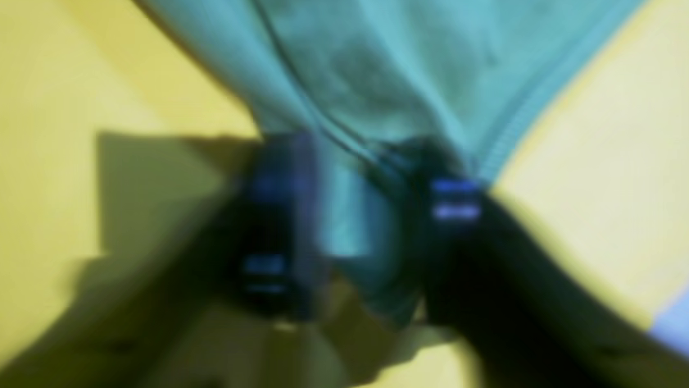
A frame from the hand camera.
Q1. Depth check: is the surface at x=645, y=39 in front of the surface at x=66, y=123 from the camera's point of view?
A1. nope

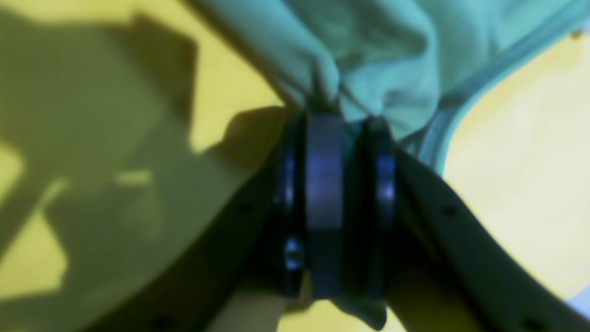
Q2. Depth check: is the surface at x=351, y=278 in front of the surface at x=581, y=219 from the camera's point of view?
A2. yep

